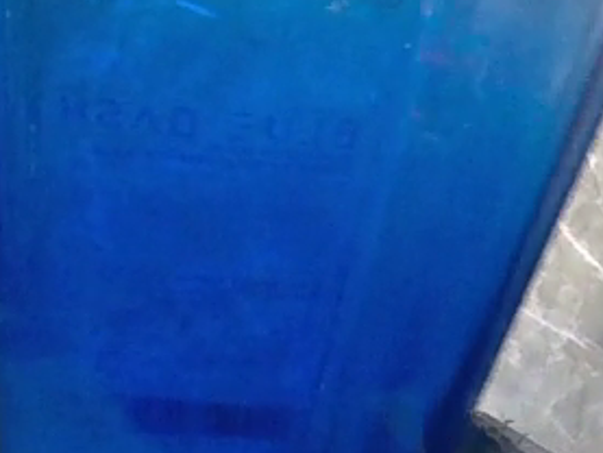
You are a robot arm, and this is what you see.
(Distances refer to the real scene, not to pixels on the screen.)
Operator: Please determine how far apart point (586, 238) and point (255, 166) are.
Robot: roughly 326 mm
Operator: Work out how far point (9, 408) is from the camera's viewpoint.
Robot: roughly 104 mm
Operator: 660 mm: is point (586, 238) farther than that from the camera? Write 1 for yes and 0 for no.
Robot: 0
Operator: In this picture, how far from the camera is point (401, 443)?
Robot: roughly 112 mm
